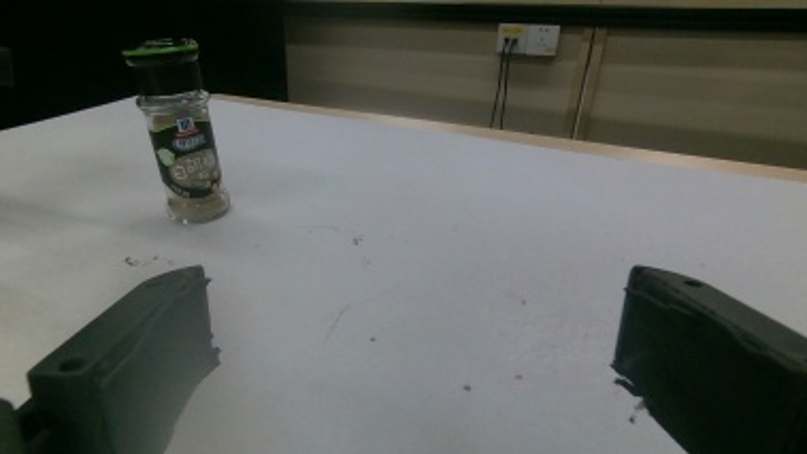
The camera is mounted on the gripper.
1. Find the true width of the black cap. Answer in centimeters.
roughly 3.3 centimetres
